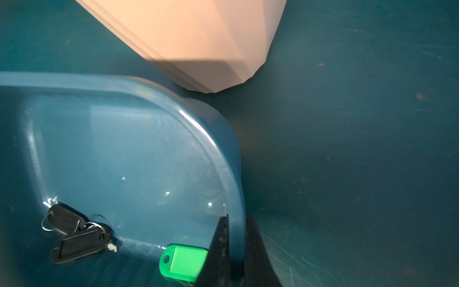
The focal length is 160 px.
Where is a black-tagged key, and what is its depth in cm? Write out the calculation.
Pixel: (82, 243)
Edge pixels: (75, 232), (84, 256)
Apparent size = √((84 - 75)² + (256 - 232)²) = 26 px
Physical size ≈ 2.3 cm
Distance from the camera = focal length · physical size / apparent size = 160 · 2.3 / 26 = 14.2 cm
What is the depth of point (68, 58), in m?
0.264
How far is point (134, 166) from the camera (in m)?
0.138
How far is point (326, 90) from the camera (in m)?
0.180
